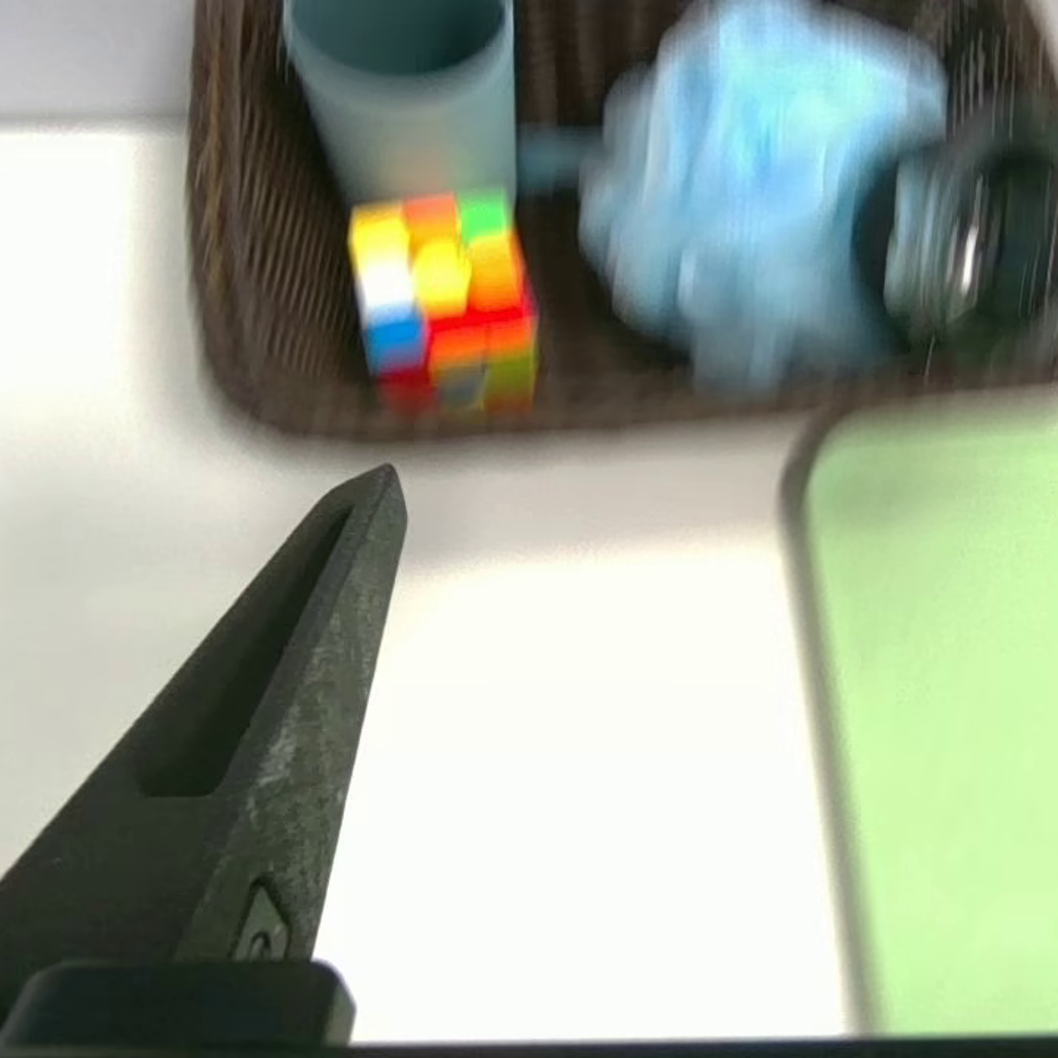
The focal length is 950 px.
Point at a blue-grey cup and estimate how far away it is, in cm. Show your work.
Location: (401, 60)
Edge pixels: (308, 102), (513, 97)
Apparent size = √((513 − 308)² + (102 − 97)²) = 205 px
Real size ≈ 7.1 cm
Distance = focal length × real size / apparent size = 950 × 7.1 / 205 = 32.9 cm
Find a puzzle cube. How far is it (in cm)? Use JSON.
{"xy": [441, 284], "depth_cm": 34.0}
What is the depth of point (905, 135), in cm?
33.0
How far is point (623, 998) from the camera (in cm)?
33.1
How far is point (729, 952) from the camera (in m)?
0.34
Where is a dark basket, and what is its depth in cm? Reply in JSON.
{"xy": [271, 274], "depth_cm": 31.8}
